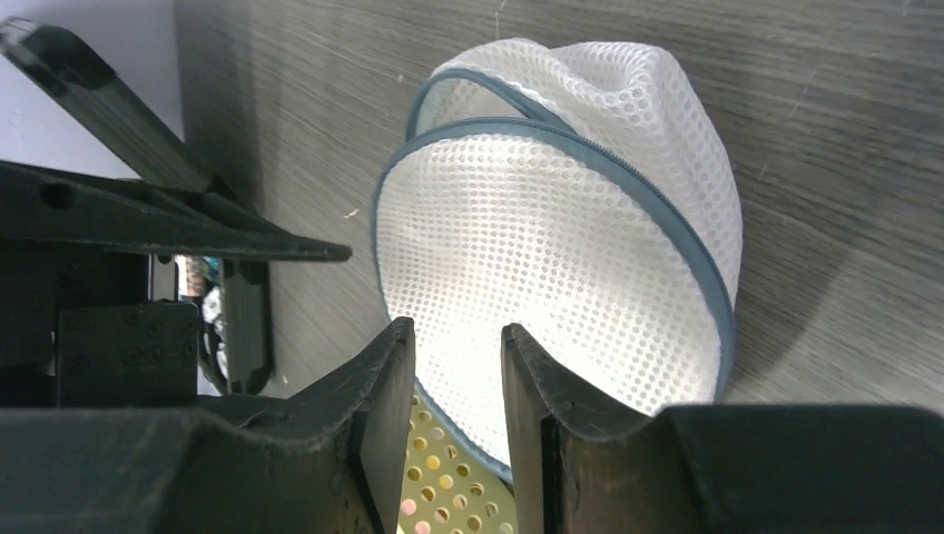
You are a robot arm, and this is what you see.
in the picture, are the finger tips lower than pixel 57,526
no
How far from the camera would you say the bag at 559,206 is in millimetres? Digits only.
163
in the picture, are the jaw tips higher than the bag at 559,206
no
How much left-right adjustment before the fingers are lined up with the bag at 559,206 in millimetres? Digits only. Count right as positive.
35
